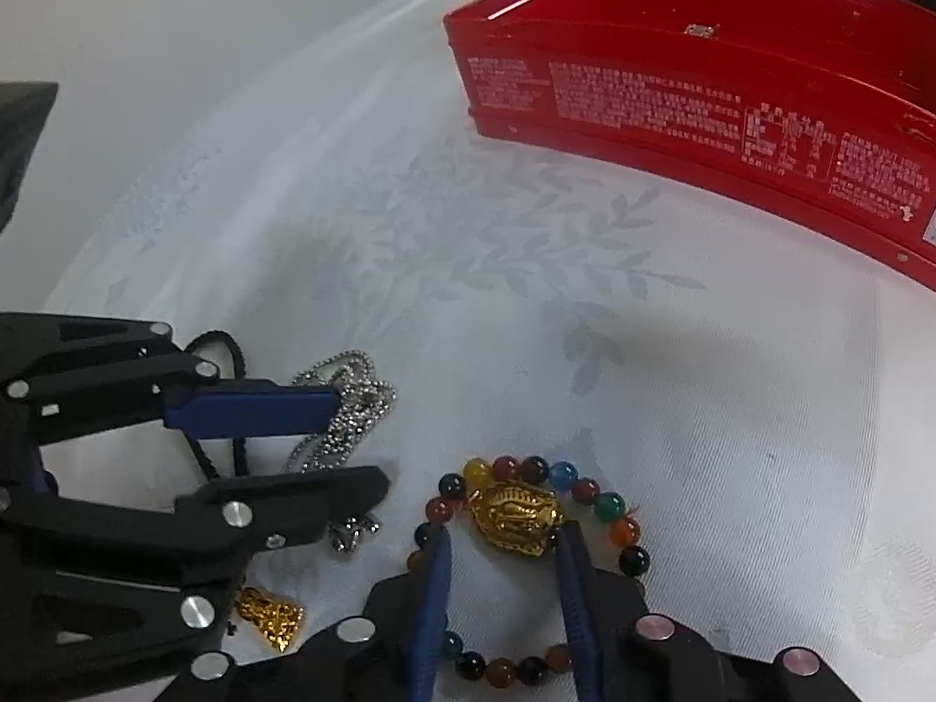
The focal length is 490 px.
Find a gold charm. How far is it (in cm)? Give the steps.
Location: (513, 517)
Edge pixels: (503, 549), (524, 483)
Span in the image = √((524 - 503)² + (549 - 483)²) = 69 px
Real span ≈ 1.8 cm
Distance from the camera = focal length · real span / span in the image = 490 · 1.8 / 69 = 12.8 cm
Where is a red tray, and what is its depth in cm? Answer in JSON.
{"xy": [819, 100], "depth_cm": 11.0}
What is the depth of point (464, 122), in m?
0.24
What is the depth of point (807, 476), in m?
0.12
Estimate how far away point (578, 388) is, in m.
0.14
